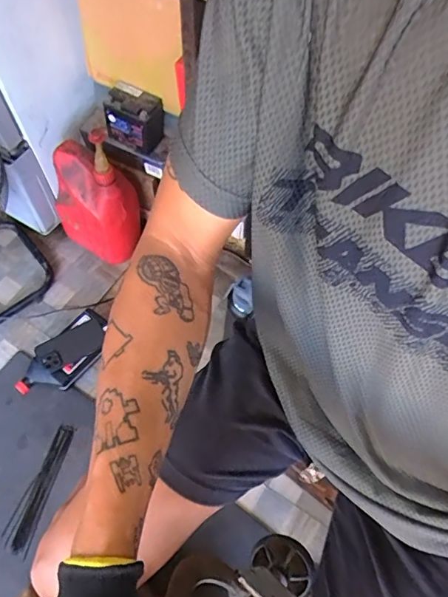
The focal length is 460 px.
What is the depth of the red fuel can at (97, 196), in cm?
111.5
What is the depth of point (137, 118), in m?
0.974
